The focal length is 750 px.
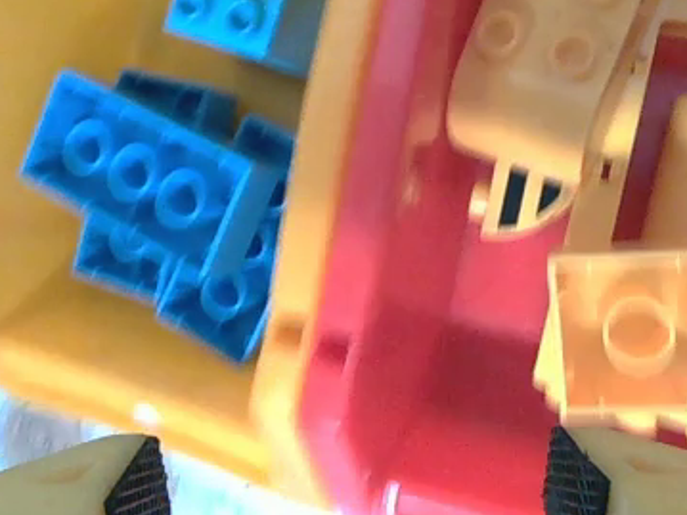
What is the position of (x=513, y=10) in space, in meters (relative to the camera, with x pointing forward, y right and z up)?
(0.152, 0.036, 0.052)

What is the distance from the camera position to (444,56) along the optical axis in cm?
15.0

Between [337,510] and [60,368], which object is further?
[60,368]

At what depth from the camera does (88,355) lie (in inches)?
8.33

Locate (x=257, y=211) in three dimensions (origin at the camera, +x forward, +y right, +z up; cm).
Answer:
(19.4, -2.2, 1.2)

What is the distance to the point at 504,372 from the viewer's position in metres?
0.207

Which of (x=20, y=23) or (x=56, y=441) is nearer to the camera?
(x=20, y=23)

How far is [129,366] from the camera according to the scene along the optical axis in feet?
0.683

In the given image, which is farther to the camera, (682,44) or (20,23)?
(20,23)

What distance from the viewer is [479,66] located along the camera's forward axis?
0.156 meters

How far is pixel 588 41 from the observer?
14.7cm

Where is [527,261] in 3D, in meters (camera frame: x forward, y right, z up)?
(0.204, 0.050, -0.001)

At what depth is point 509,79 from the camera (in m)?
0.154

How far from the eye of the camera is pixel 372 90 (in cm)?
14.0

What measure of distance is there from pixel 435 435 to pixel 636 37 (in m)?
0.107

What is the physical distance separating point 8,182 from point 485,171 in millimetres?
131

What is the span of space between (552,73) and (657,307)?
1.99 inches

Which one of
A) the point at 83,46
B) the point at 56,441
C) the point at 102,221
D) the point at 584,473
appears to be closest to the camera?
the point at 584,473

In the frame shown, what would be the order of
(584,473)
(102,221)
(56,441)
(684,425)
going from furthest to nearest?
(56,441)
(102,221)
(684,425)
(584,473)

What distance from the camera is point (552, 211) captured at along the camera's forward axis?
171mm

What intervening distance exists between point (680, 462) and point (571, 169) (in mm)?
87

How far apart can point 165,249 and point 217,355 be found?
0.039 metres
